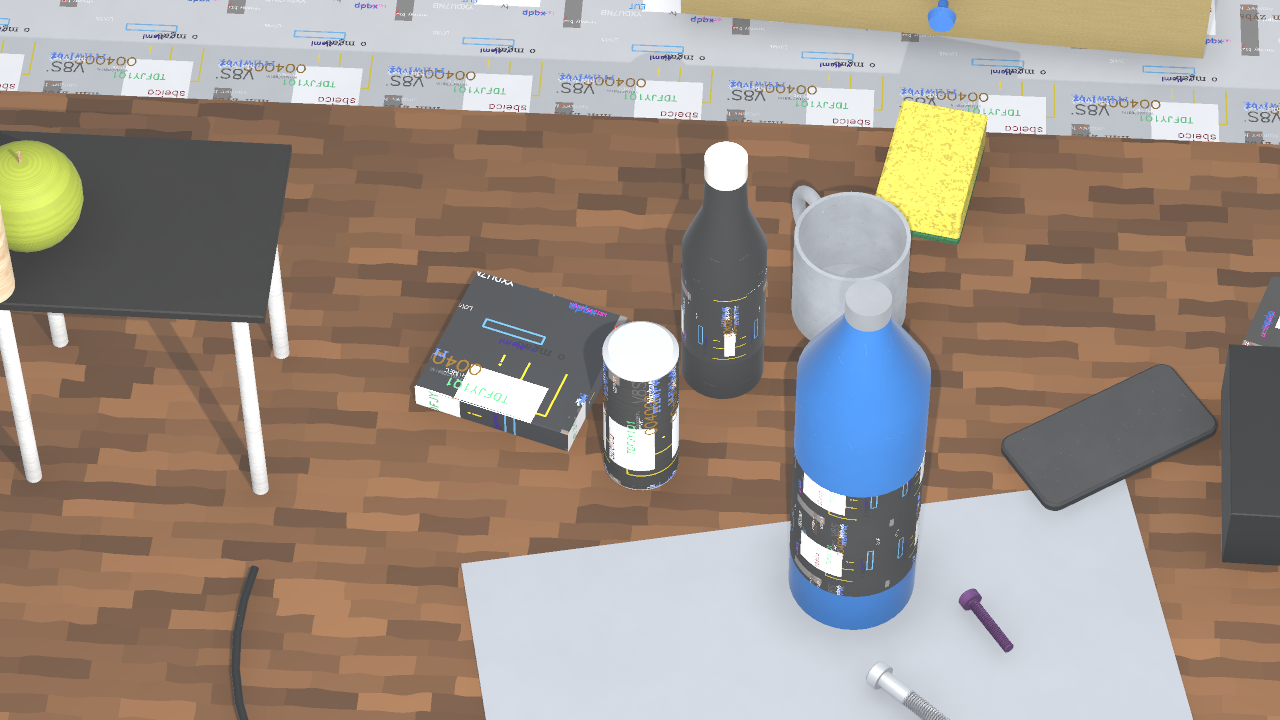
distance from camera to the can seen at (641, 405) (cm)? Roughly is fine.
290 cm

Could you figure out which of the bottle seen at (858, 465) and the point at (522, 19) is farther away?
the point at (522, 19)

Is distance camera to the point at (575, 217) smaller than 200 cm?
no

